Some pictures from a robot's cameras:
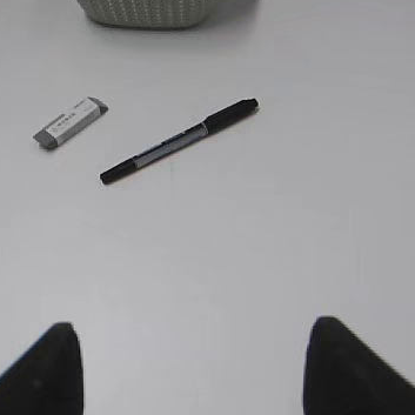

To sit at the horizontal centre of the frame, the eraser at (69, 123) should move right.
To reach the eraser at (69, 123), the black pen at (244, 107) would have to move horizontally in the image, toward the left.
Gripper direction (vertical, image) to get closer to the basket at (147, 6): up.
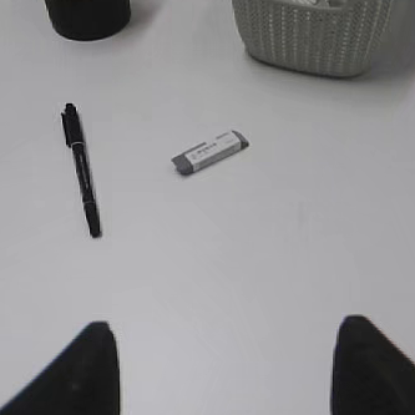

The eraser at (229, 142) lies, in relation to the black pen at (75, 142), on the right side of it in the image.
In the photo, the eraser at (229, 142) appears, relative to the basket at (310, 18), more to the left.
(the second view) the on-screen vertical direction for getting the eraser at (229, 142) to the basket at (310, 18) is up
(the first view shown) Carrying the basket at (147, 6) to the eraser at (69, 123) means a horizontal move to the left in the frame.
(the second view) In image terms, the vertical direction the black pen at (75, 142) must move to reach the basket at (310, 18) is up.
